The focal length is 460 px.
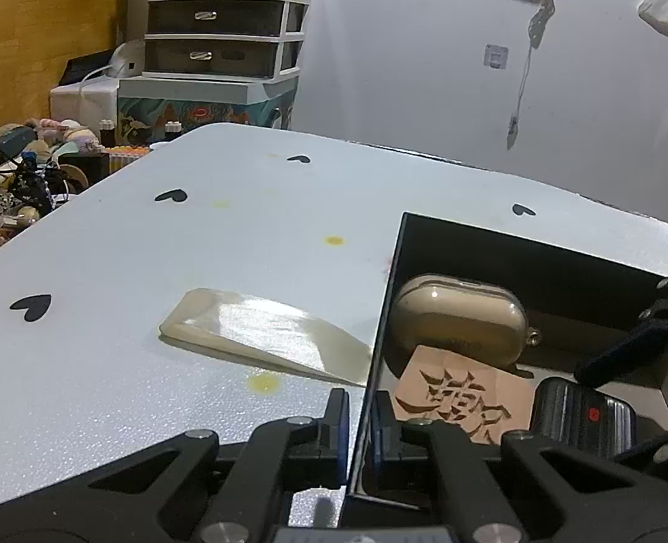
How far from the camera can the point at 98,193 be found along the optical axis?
15.25 inches

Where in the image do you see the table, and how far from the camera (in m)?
[115,275], 0.281 m

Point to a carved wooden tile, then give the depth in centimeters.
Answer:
[455,402], 19.4 centimeters

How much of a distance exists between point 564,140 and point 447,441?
3.716 ft

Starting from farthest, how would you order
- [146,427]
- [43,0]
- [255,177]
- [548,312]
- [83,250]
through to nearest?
[43,0] → [255,177] → [83,250] → [548,312] → [146,427]

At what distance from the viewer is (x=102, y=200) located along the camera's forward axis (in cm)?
37.4

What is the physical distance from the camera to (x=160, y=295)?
0.887ft

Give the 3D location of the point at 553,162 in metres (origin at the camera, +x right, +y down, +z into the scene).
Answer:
(0.548, -0.281, 1.045)

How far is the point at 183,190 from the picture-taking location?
0.405 meters

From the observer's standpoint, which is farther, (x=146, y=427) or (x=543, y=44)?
(x=543, y=44)

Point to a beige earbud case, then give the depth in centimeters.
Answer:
(455, 318), 22.2 centimeters

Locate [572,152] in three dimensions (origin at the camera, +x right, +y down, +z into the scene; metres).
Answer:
(0.594, -0.307, 1.020)

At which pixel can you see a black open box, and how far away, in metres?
[486,244], 0.242 metres

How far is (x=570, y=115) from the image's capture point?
978 millimetres

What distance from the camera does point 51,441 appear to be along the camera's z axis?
0.167 metres

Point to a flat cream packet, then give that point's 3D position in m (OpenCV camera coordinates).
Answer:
(264,328), at (-0.038, 0.031, 0.248)

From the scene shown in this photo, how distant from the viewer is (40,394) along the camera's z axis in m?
0.187

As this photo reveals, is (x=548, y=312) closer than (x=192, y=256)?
Yes

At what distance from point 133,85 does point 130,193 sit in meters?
0.644

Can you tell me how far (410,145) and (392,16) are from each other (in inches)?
13.05

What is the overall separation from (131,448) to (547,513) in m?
0.170

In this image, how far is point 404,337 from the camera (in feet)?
0.752
